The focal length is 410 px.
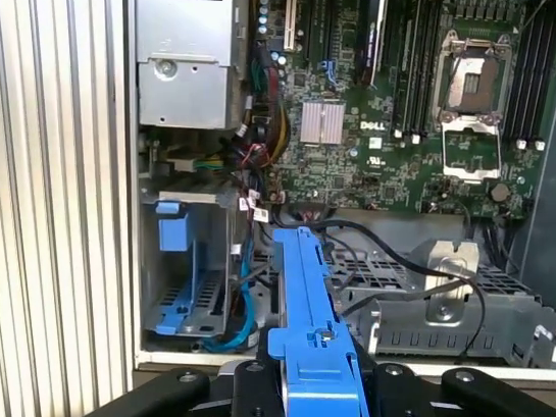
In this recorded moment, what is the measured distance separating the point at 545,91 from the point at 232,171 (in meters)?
0.350

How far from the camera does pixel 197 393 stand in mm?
103

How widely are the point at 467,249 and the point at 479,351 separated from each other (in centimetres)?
11.4

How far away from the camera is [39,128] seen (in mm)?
481

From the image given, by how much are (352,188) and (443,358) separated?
0.204 metres

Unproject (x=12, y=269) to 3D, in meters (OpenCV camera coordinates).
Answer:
(-0.347, 0.080, 0.518)

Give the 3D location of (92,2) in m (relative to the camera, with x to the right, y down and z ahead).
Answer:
(-0.207, -0.229, 0.449)

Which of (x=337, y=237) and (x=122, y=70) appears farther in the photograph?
(x=337, y=237)

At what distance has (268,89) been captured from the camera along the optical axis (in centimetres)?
37.2

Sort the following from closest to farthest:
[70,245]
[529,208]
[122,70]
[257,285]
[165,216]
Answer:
[122,70] → [165,216] → [257,285] → [529,208] → [70,245]

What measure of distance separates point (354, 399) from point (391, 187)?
1.280ft

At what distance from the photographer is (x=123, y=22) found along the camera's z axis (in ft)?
0.929

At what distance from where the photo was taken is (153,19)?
0.285m

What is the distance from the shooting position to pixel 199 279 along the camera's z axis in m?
0.404

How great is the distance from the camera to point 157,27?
286 millimetres

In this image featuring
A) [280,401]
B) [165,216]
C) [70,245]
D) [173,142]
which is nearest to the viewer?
[280,401]

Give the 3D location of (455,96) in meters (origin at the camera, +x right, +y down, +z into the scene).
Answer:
(0.192, -0.121, 0.440)

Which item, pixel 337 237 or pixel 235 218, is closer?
pixel 235 218

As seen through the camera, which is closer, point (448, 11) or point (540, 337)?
point (540, 337)

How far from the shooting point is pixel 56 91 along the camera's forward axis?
471 mm

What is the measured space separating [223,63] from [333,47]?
0.183 m

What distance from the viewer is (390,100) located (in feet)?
1.456

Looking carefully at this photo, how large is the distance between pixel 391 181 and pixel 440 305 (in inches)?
5.71
